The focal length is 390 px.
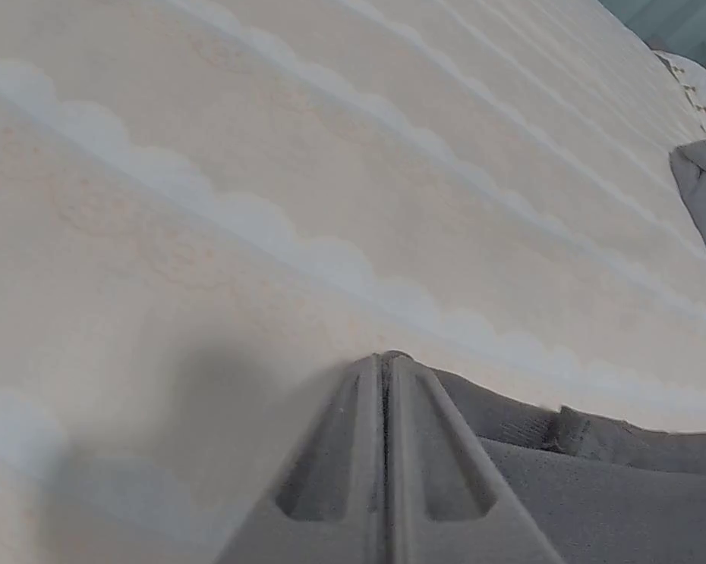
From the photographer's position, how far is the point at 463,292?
0.480 feet

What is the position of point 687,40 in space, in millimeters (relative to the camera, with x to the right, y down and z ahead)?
(1365, -878, 1047)

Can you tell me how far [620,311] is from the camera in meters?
0.197

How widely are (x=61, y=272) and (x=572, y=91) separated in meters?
0.380

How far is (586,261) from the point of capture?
0.645 ft

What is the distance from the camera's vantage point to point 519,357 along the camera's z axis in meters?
0.149

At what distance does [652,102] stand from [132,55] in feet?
2.400

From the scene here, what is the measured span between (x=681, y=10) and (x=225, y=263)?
1809 mm

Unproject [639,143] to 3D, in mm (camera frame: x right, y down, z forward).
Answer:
(312, -133, 344)

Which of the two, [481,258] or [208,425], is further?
[481,258]

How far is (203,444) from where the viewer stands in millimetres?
92

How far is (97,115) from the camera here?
0.326ft

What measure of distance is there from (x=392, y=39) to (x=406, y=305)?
0.146 metres

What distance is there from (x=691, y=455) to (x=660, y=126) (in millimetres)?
509

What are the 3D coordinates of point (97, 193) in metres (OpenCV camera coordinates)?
(-0.069, -0.020, 0.095)

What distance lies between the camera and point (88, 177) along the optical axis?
0.095m

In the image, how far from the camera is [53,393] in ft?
0.260

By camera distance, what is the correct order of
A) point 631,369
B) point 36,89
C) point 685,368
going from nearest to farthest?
1. point 36,89
2. point 631,369
3. point 685,368

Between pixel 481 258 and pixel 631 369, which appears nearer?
pixel 481 258

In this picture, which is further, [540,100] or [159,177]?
[540,100]

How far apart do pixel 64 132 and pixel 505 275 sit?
16.6 centimetres

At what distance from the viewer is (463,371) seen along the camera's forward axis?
0.441ft

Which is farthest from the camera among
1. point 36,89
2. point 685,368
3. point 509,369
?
point 685,368
